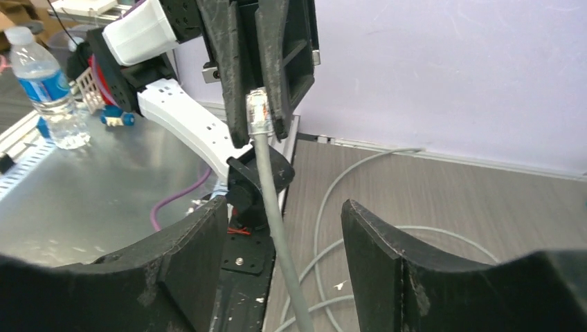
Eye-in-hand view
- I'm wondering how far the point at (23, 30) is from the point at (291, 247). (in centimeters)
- Straight line: 54.0 centimeters.
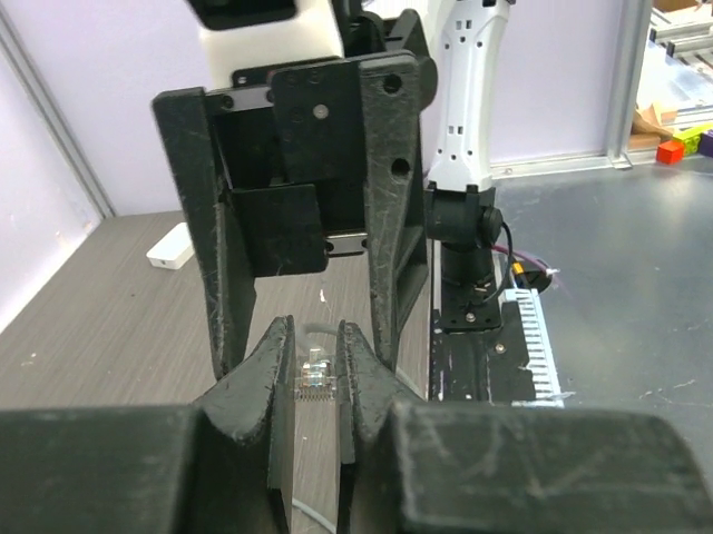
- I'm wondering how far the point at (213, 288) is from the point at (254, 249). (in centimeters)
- Straight line: 4.7 centimeters.
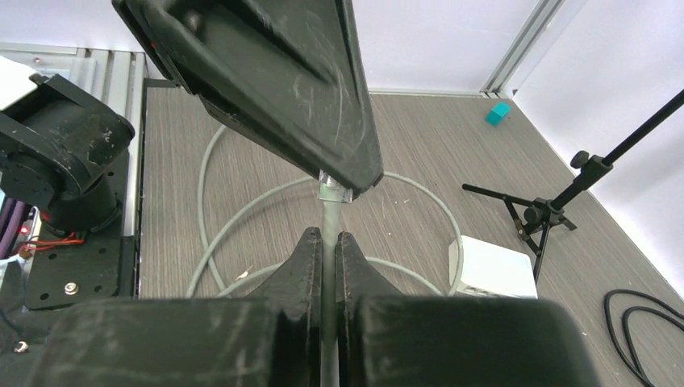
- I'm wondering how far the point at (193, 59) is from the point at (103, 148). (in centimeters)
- Straight line: 23.9 centimeters.
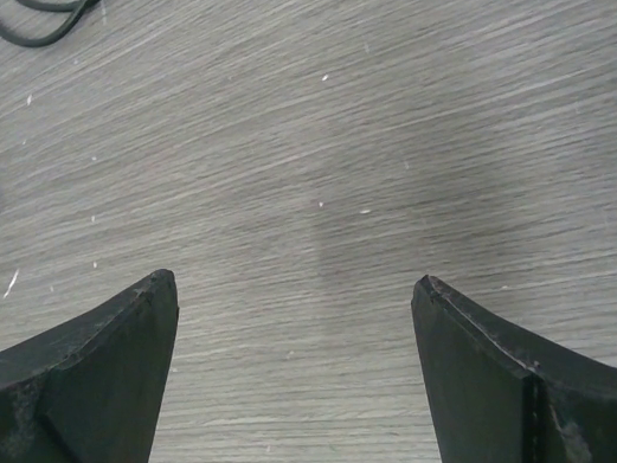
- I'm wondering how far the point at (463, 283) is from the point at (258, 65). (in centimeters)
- Straight line: 14.0 centimeters.
